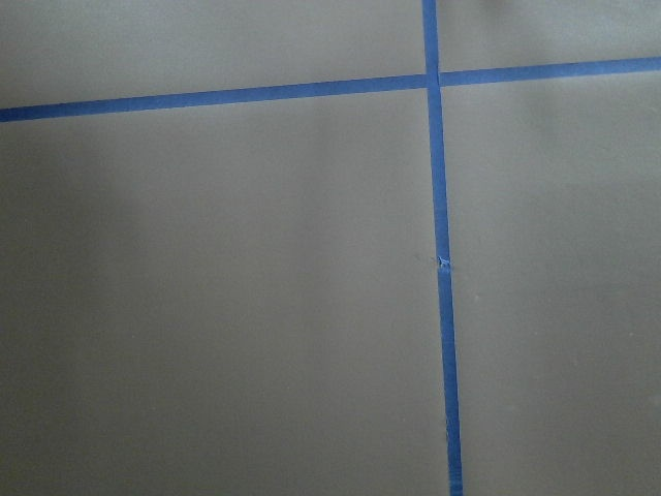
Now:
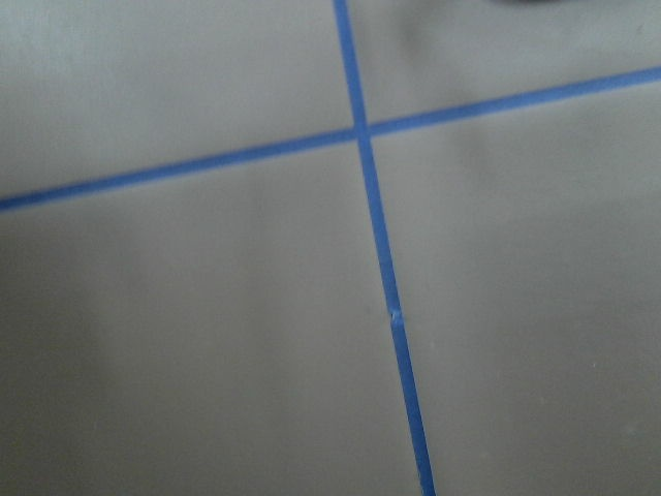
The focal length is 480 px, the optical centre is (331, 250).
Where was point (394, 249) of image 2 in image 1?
[450, 199]
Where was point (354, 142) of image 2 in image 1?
[424, 88]
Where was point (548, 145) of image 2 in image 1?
[614, 114]
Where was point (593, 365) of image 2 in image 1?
[628, 334]
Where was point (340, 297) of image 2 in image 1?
[391, 239]
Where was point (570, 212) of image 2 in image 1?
[626, 183]
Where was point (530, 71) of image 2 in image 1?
[605, 40]
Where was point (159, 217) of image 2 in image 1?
[221, 140]
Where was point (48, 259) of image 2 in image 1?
[104, 169]
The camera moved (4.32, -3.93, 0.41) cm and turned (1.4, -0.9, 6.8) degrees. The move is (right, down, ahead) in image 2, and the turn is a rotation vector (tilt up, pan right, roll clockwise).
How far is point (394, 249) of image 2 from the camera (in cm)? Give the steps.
In image 1: (450, 199)
Lens distortion: small
With the camera's turn undone = (450, 199) rotated by (-1.4, 0.9, -6.8) degrees = (451, 196)
Disparity in x = 451 - 394 = 57 px
Pixels from centre = 451 - 331 = 120 px
Depth = (focal length * move right - pixels from centre * move ahead) / disparity = (480 * 4.32 - 120 * 0.41) / 57 = (2073.6 - 49.2) / 57 = 2024.4 / 57 = 35.5 cm
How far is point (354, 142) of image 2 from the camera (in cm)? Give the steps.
In image 1: (424, 88)
Lens distortion: small
With the camera's turn undone = (424, 88) rotated by (-1.4, 0.9, -6.8) degrees = (412, 90)
Disparity in x = 412 - 354 = 58 px
Pixels from centre = 412 - 331 = 81 px
Depth = (focal length * move right - pixels from centre * move ahead) / disparity = (480 * 4.32 - 81 * 0.41) / 58 = (2073.6 - 33.21) / 58 = 2040.39 / 58 = 35.2 cm
